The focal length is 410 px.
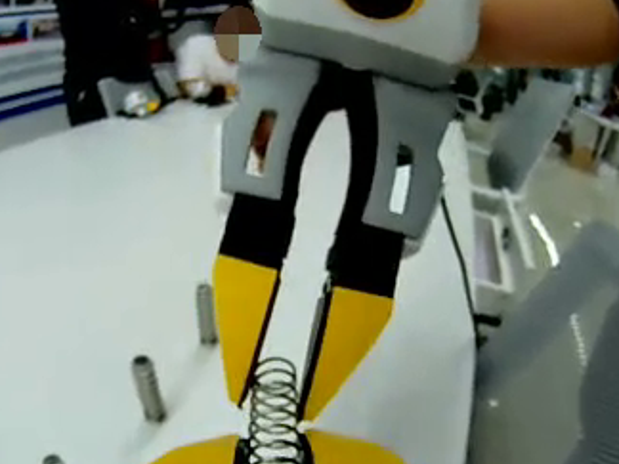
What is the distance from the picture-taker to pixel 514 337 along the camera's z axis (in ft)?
1.036

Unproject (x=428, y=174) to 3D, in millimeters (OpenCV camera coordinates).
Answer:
(43, -20, 139)

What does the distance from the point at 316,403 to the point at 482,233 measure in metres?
0.761

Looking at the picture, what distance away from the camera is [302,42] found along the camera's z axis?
5.19 inches

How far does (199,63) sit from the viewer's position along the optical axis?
1.577 metres

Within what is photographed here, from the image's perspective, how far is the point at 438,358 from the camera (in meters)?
0.333

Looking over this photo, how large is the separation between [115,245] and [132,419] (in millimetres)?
278

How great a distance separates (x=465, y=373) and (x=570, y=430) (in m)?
0.116

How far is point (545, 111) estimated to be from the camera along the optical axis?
1.001 meters

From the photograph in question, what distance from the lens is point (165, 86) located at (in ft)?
5.198

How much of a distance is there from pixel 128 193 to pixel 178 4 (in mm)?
2208

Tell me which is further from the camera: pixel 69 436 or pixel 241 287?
pixel 69 436

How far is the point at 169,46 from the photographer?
2.503 metres

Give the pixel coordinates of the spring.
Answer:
(274, 419)

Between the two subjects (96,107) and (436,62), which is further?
(96,107)

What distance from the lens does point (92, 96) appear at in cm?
132.1

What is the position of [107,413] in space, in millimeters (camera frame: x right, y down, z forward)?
(-143, 132, 245)

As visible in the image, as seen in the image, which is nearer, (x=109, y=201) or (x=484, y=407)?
(x=484, y=407)
